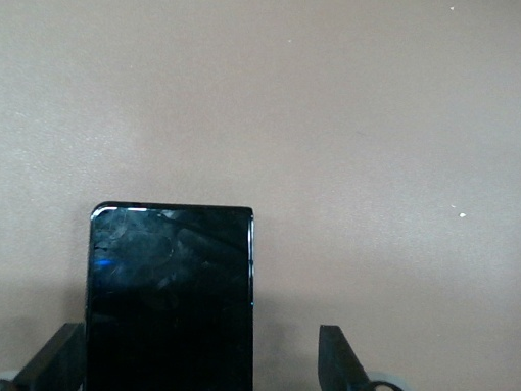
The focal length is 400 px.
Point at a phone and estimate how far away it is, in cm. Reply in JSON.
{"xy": [171, 301], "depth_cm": 15.0}
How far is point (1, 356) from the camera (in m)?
0.157
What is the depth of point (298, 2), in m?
0.215
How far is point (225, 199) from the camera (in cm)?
19.1
